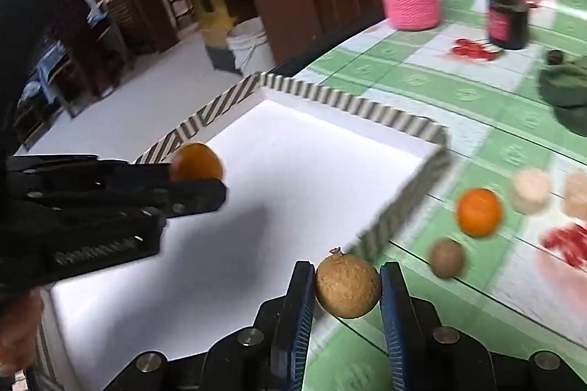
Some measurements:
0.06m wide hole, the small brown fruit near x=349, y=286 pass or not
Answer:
yes
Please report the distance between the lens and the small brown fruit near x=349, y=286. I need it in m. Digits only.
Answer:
0.108
